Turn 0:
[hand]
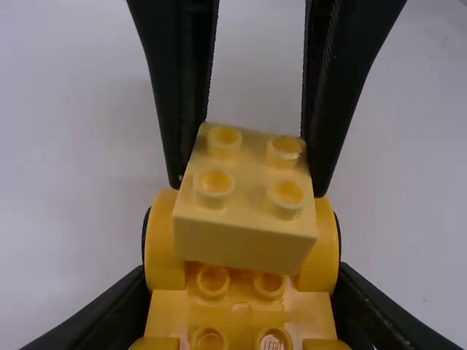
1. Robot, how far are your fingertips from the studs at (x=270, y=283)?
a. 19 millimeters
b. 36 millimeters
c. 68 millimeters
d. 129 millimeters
a.
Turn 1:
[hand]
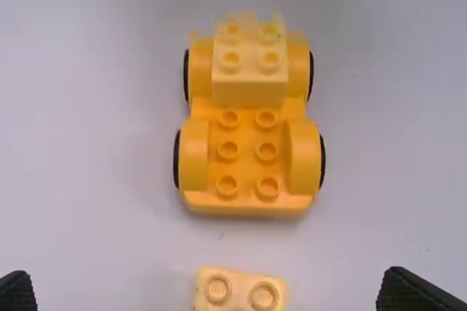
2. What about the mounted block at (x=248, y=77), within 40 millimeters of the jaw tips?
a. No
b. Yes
a.
